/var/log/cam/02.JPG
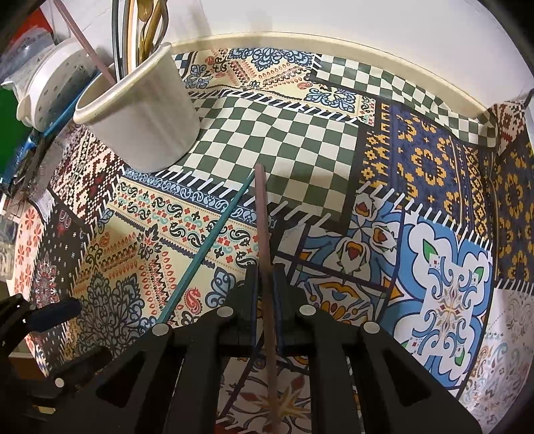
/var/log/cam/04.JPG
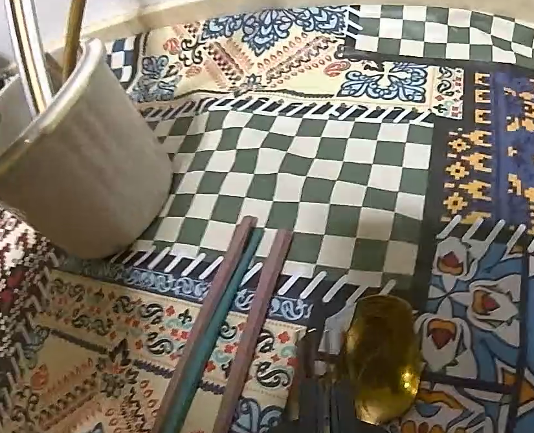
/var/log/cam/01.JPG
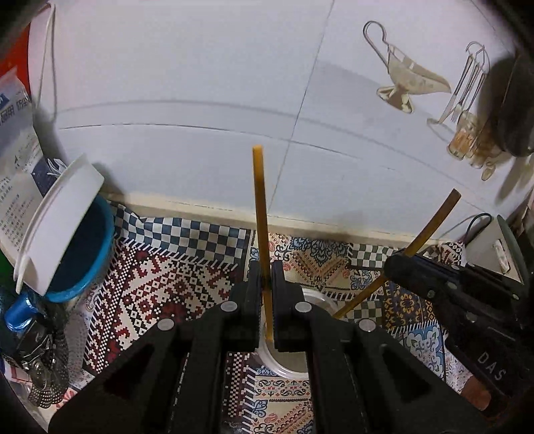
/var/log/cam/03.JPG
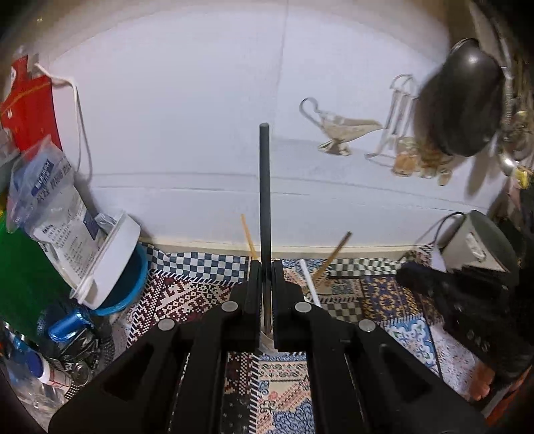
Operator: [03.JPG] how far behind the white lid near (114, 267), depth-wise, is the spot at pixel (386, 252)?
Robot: ~22.1 centimetres
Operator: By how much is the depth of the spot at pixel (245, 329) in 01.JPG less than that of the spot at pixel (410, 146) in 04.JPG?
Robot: 12.0 centimetres
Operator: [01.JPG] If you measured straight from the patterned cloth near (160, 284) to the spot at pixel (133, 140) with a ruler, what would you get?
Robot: ~19.5 centimetres
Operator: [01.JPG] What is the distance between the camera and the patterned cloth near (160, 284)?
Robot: ~24.5 centimetres
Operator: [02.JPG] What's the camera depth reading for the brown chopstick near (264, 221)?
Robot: ~13.5 centimetres
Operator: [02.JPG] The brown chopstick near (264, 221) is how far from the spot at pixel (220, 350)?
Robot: ~8.8 centimetres
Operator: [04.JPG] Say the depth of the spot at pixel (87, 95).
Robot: ~15.1 centimetres
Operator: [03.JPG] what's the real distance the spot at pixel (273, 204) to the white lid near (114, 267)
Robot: ~27.4 centimetres
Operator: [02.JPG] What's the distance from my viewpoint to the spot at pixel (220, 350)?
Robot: ~6.3 centimetres
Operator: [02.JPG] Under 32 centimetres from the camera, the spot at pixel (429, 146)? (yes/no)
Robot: Yes
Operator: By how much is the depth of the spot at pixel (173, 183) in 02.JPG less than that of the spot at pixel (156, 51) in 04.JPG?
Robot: 14.5 centimetres
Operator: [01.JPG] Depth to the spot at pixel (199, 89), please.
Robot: ~16.6 centimetres
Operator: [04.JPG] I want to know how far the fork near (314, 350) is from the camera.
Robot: ~15.1 centimetres
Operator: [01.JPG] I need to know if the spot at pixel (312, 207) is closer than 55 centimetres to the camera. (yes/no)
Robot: Yes
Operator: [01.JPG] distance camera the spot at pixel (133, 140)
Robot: ~20.3 centimetres
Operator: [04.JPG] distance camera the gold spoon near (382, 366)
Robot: ~12.6 centimetres
